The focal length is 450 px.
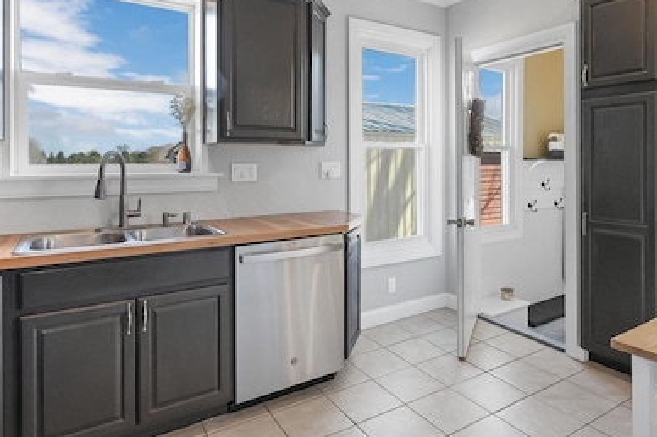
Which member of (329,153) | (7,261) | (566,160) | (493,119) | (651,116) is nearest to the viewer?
(7,261)

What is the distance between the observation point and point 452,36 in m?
3.79

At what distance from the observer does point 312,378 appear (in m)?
2.71

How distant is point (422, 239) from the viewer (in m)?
4.01

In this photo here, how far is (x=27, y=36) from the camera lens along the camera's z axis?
2.42m

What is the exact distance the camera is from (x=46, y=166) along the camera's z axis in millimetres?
2523

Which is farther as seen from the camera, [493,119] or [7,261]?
[493,119]

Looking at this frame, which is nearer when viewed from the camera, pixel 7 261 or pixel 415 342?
pixel 7 261

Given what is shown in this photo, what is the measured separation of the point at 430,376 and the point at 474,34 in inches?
104

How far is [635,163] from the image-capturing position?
246cm

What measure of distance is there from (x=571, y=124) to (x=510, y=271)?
1.79 metres

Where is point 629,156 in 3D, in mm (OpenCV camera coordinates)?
(1778, -368, 2488)

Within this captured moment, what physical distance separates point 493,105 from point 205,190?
8.98 ft

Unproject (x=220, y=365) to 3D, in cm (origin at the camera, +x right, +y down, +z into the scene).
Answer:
(-53, 72, 243)

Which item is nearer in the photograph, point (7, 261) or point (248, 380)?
point (7, 261)

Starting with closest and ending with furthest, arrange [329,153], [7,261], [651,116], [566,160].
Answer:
[7,261] → [651,116] → [566,160] → [329,153]

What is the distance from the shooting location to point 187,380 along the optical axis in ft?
7.73

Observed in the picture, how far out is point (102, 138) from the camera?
2658 millimetres

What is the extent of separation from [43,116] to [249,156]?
1.16 m

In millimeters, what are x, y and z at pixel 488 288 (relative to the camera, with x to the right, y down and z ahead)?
(1480, 623, 4117)

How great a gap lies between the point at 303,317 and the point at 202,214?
0.93 m

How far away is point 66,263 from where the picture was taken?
2.02 metres

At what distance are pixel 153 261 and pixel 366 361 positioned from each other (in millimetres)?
1601
